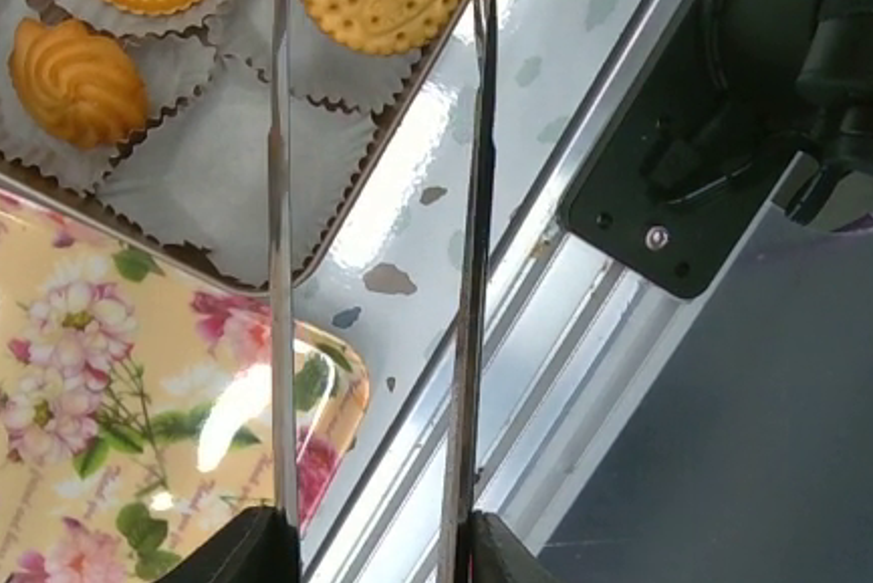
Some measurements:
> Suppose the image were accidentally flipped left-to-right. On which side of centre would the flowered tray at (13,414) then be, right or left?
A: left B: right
B
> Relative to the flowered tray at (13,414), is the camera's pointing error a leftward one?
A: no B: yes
A
